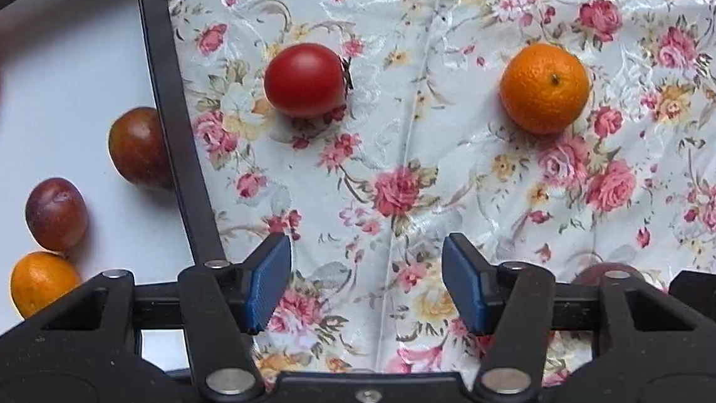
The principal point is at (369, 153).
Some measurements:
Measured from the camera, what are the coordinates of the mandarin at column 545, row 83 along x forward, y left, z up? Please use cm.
(18.6, -7.3, 2.1)
